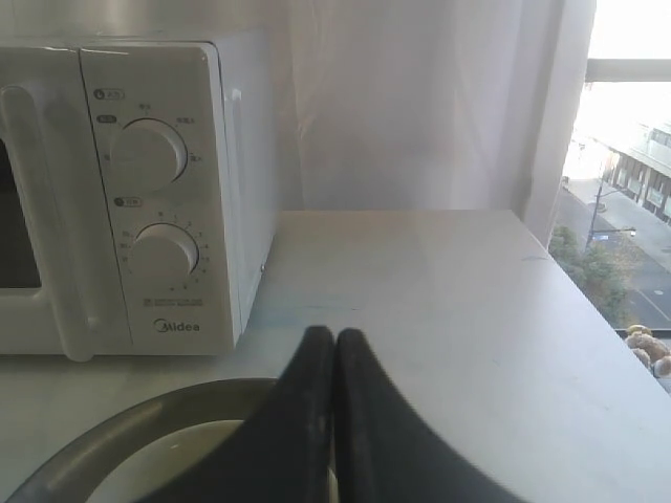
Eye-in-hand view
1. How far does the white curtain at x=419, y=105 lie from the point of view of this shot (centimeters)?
76.0 cm.
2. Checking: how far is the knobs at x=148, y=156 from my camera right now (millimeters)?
348 mm.
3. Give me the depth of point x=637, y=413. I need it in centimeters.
39.8 cm.
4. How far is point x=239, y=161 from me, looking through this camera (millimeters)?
440 mm.
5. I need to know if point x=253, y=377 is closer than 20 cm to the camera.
No.
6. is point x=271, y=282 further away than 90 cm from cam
No.
